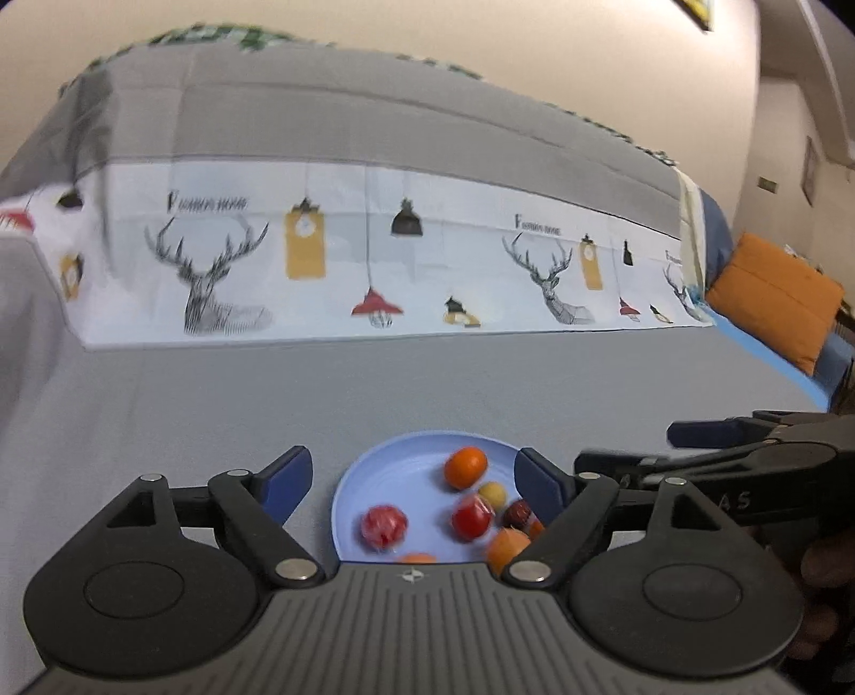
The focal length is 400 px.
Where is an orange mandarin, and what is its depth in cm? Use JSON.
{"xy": [466, 466], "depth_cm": 31.1}
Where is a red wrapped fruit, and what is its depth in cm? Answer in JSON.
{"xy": [472, 517], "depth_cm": 27.0}
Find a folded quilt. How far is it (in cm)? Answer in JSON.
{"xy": [374, 256], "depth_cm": 61.7}
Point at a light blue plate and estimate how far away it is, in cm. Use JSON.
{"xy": [389, 476], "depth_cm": 31.4}
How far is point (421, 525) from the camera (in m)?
0.282
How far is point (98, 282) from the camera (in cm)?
42.6
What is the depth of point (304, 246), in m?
0.572
